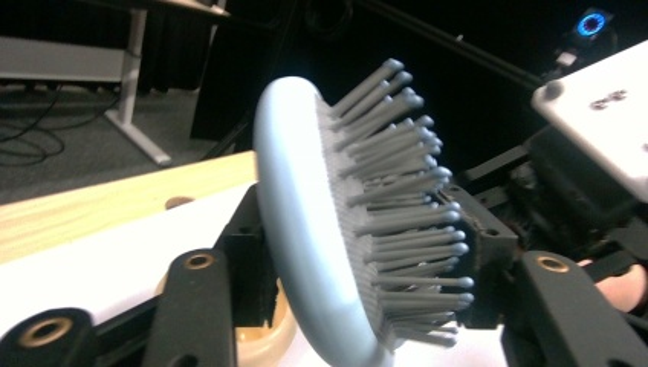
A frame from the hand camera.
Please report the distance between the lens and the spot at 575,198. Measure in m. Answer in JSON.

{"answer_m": 0.14}

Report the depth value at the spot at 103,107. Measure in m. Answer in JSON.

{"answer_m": 1.74}

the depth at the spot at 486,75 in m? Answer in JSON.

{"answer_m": 1.11}

